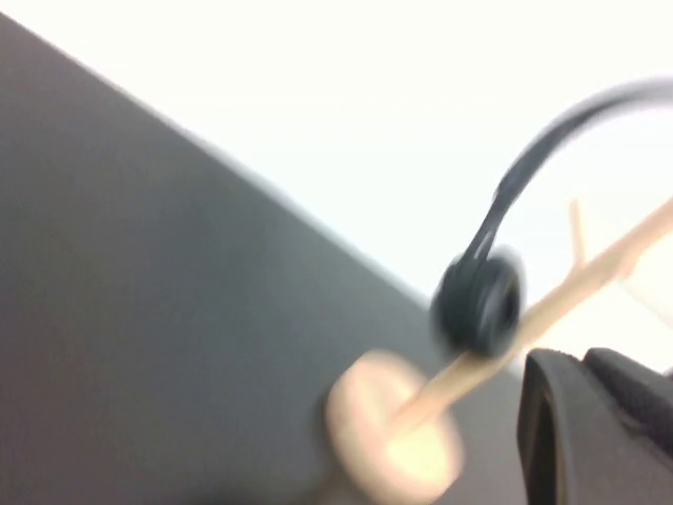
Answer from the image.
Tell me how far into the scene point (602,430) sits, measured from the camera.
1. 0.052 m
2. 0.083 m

2

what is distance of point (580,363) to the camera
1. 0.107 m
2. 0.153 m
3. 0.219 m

1

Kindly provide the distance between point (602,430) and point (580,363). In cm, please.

2.6 cm

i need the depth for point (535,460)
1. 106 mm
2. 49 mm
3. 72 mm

1

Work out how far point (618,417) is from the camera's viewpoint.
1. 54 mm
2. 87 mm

2

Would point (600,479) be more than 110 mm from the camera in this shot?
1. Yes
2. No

2

